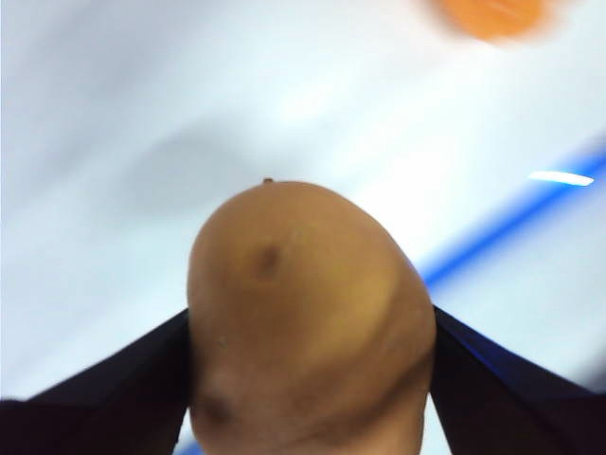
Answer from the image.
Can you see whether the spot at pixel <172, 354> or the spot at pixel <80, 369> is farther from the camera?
The spot at pixel <80, 369>.

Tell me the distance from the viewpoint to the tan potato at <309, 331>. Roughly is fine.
9 centimeters.

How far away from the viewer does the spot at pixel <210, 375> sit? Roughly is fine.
9 centimeters.

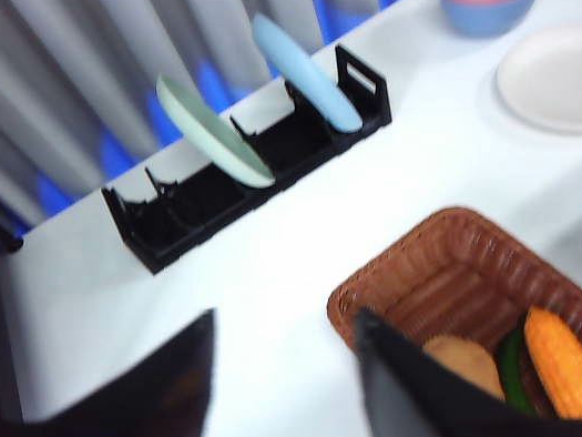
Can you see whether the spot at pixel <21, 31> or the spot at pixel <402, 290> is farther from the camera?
The spot at pixel <21, 31>.

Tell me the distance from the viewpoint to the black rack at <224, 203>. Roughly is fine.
71 centimeters.

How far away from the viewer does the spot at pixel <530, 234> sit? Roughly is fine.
58 centimeters.

